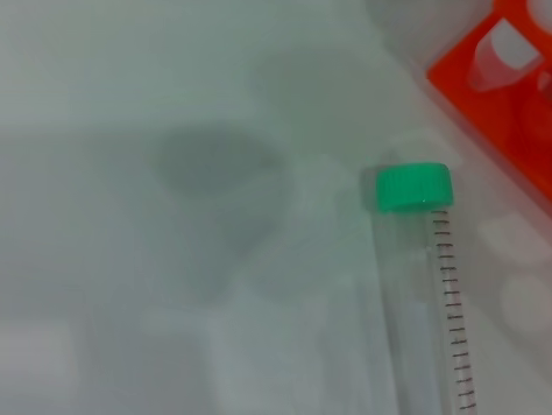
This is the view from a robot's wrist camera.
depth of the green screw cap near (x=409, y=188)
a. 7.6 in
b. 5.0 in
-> a. 7.6 in
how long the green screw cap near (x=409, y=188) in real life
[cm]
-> 2.1 cm
